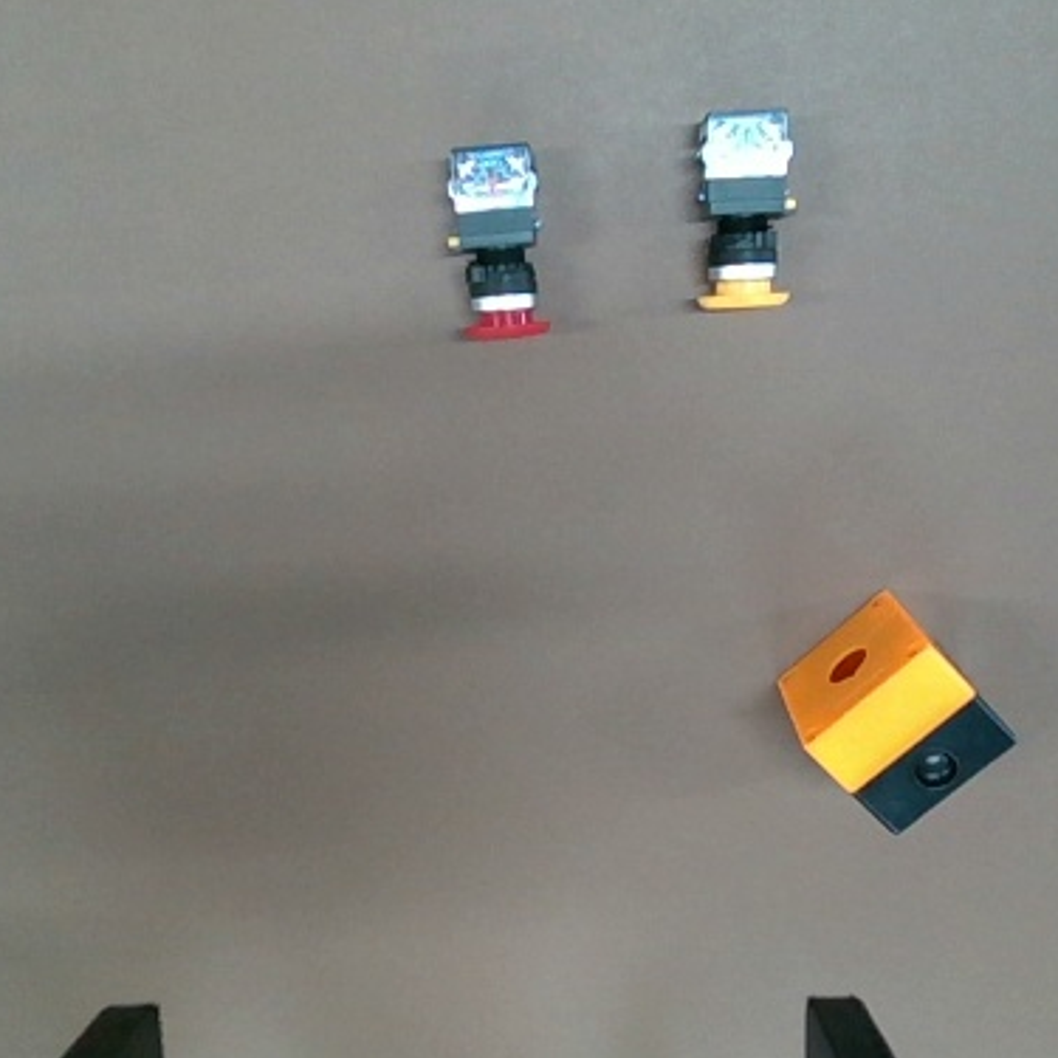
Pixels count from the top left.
Q: Grasp planning: width of the orange block at pixel 873,689?
A. 7.1 centimetres
B. 12.1 centimetres
A: A
